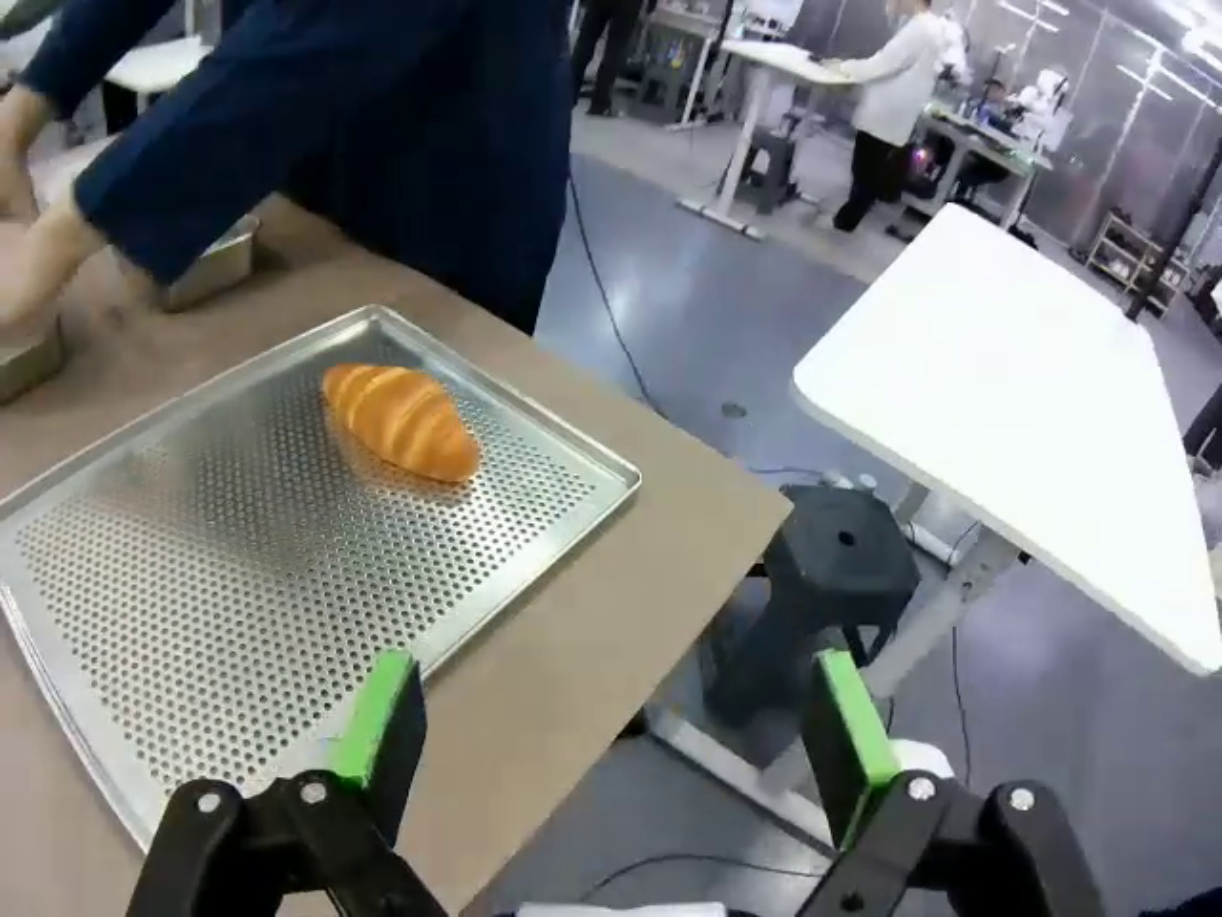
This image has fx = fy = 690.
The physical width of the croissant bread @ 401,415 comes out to 0.066 meters.
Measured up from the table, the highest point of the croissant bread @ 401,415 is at 0.052 meters.
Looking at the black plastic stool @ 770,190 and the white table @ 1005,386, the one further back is the black plastic stool.
